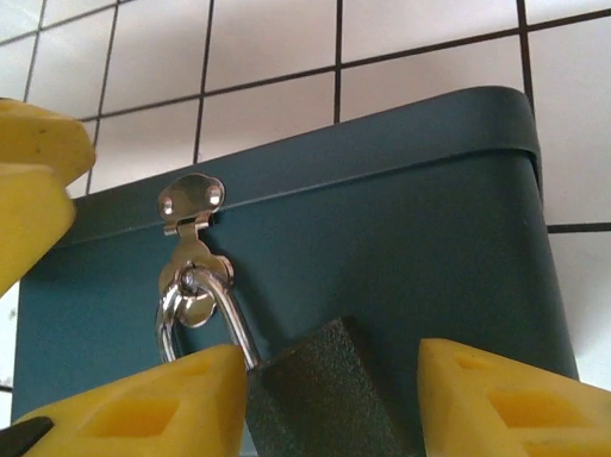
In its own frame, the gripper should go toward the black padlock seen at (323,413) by 0 cm left and 1 cm down.
